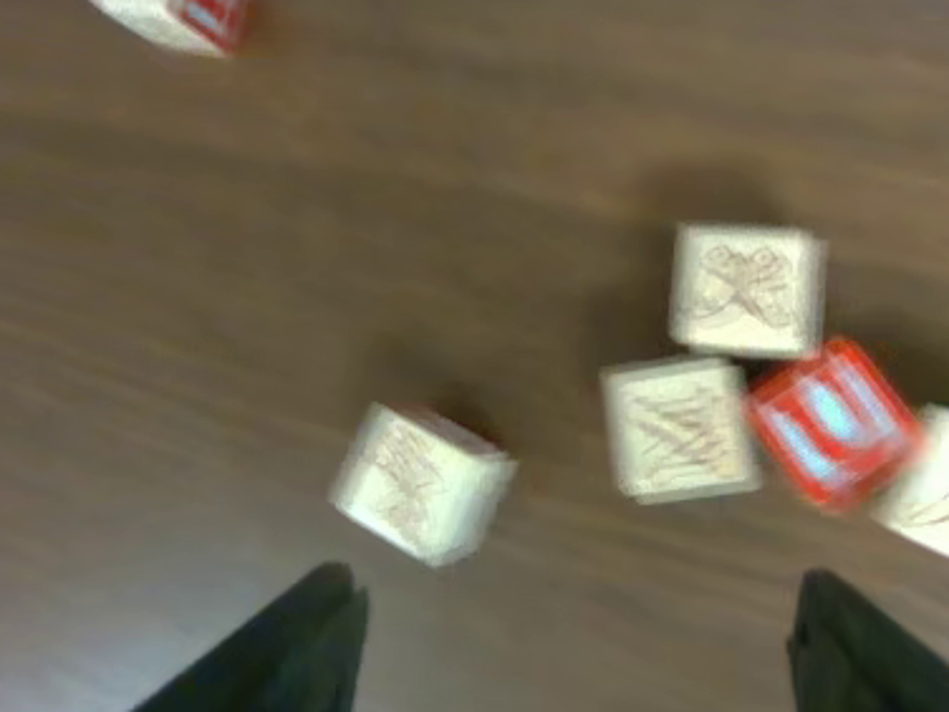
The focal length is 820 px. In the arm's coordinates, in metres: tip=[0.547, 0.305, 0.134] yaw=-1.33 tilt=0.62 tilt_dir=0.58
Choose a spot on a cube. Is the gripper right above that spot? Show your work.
Cube: at (748, 271)
Spot straight below the gripper: (689, 508)
Error right in the image ≈ 0.019 m
Error up in the image ≈ 0.060 m
Image right, in the arm's axes = (cos(yaw), sin(yaw)) = (cos(-1.33), sin(-1.33)) = (0.238, -0.971)
Image up, in the arm's axes = (-sin(yaw), cos(yaw)) = (0.971, 0.238)
Move = error right × image right + error up × image up = 0.019 × (0.238, -0.971) + 0.060 × (0.971, 0.238) = (0.063, -0.004) m
Target = tip + move = (0.547, 0.305) + (0.063, -0.004) = (0.610, 0.301) m
Length of the move = √(0.063² + (-0.004)²) = 0.063 m
Lined up (within 0.02 m)? 0.063 ≥ 0.02, so no
